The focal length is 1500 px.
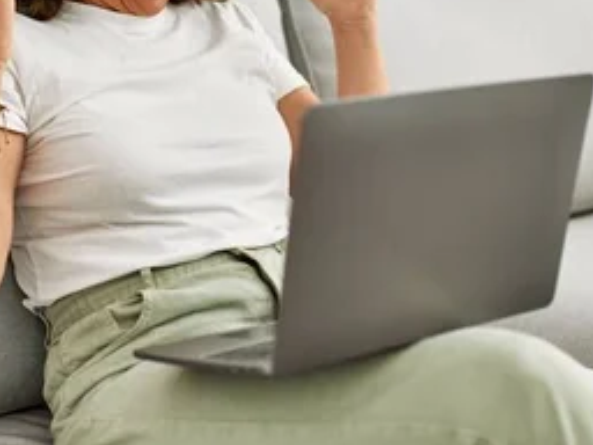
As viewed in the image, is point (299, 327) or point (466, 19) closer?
point (299, 327)

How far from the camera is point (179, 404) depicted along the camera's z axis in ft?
4.57

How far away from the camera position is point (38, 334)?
5.44ft

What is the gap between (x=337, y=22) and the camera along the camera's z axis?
1853mm

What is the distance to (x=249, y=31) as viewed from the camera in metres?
1.79

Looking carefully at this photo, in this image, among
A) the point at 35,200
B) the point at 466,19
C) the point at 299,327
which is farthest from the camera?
the point at 466,19

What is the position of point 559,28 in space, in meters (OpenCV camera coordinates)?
(0.42, -0.31, 2.43)

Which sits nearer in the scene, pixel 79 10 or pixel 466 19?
pixel 79 10

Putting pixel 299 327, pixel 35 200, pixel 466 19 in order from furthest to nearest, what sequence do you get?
pixel 466 19 → pixel 35 200 → pixel 299 327

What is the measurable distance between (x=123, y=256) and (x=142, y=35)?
0.88 feet

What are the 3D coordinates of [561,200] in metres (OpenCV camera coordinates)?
(0.24, -0.02, 1.39)

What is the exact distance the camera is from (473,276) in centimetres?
135

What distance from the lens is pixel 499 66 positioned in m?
2.29

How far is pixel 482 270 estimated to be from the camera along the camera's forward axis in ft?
4.45

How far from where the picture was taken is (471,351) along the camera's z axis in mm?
1324

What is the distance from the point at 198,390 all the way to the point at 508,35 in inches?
44.6

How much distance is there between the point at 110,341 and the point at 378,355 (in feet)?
0.99

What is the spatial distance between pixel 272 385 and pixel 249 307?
0.20 m

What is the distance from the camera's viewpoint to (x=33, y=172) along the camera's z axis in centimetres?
154

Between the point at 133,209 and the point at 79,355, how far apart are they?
159 mm

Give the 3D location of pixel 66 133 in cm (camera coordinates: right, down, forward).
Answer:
(-24, -9, 153)

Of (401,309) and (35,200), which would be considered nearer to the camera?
(401,309)
